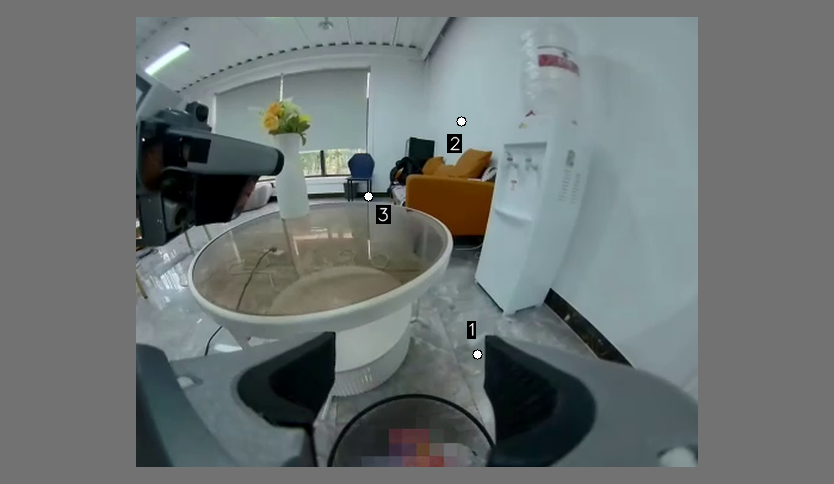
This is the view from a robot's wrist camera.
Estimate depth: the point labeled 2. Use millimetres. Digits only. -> 1784
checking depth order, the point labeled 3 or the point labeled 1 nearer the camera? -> point labeled 1
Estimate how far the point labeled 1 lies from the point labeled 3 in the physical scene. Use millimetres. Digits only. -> 3013
